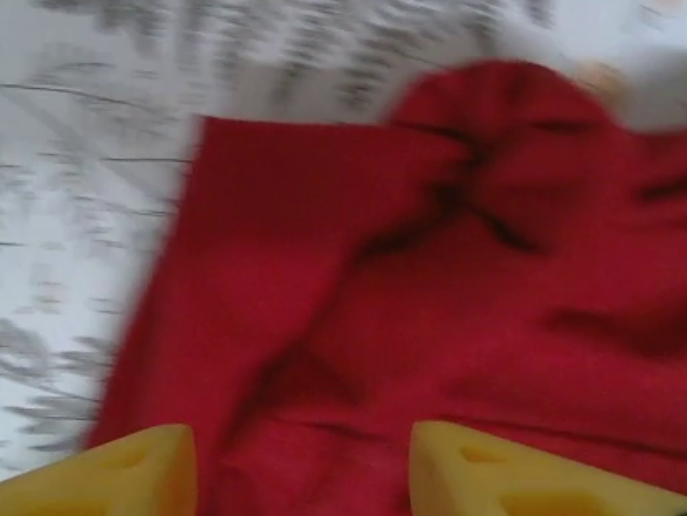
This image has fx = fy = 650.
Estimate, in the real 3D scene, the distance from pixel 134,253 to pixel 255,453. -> ~6.9 centimeters
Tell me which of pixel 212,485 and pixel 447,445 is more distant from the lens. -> Pixel 212,485.
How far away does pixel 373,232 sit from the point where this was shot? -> Roughly 17.3 centimeters from the viewpoint.
